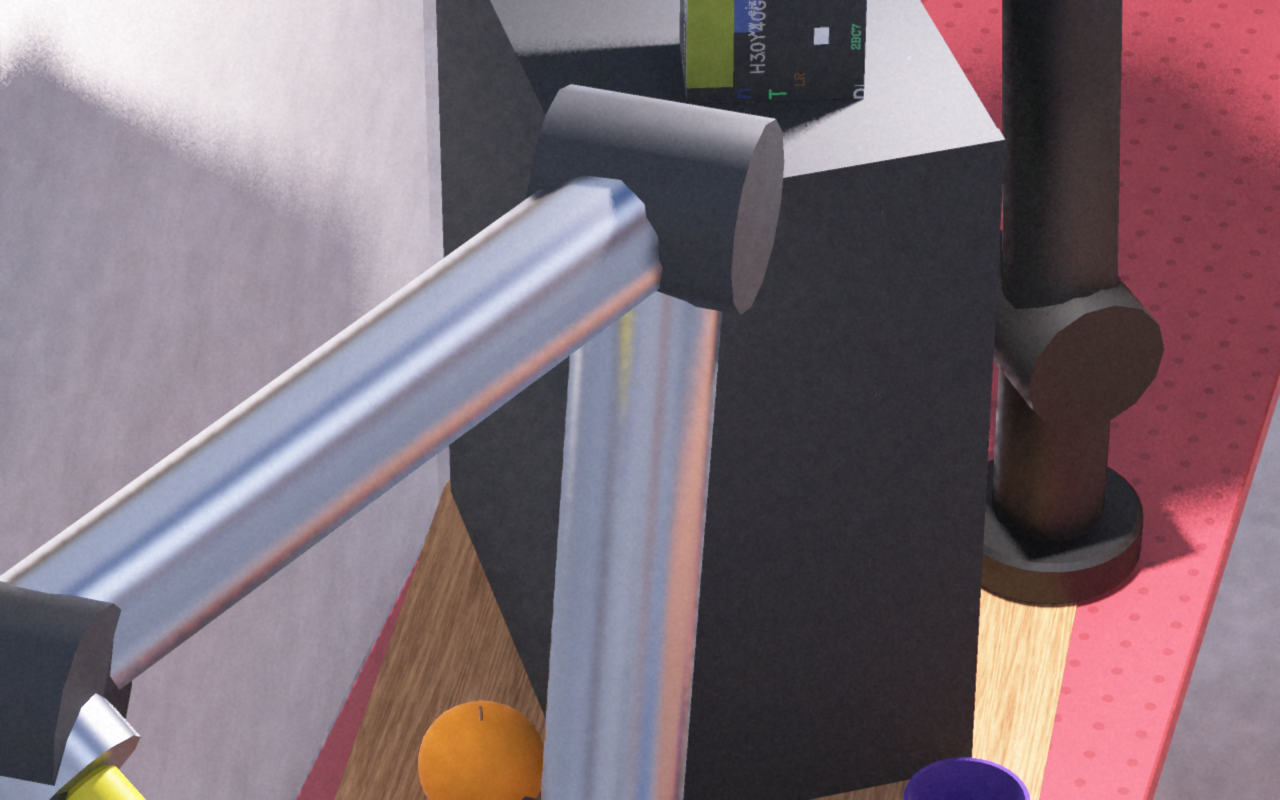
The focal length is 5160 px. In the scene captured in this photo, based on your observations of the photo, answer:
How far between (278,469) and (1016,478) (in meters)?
0.860

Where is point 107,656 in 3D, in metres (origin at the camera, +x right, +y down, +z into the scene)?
(-0.264, 0.127, 2.563)

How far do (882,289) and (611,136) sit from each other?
0.292m

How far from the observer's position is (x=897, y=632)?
3184 millimetres

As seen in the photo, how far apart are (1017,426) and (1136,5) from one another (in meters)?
0.700

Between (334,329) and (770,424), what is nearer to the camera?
(770,424)

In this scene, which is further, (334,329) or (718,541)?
(334,329)

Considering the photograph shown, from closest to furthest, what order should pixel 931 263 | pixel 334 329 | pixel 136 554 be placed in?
pixel 136 554
pixel 931 263
pixel 334 329

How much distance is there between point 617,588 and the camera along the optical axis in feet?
9.440

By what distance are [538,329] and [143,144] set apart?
1.040m

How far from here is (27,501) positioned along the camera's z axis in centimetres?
359.9

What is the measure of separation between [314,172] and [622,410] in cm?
133.6

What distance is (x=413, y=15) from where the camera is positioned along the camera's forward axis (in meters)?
4.328

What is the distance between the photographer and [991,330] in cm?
305.7

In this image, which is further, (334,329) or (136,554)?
(334,329)

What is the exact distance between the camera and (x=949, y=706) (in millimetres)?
3235

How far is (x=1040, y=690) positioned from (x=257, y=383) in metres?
0.956

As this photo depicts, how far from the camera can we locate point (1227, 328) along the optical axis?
3636 millimetres

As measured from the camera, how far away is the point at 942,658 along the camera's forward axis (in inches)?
126.32

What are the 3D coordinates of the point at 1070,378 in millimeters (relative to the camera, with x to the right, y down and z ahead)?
(274, -14, 3287)

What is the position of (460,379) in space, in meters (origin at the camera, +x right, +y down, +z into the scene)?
(-0.094, -0.011, 2.692)

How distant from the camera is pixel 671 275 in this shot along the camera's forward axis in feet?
9.126

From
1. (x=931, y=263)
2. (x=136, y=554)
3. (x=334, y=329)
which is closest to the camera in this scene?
(x=136, y=554)
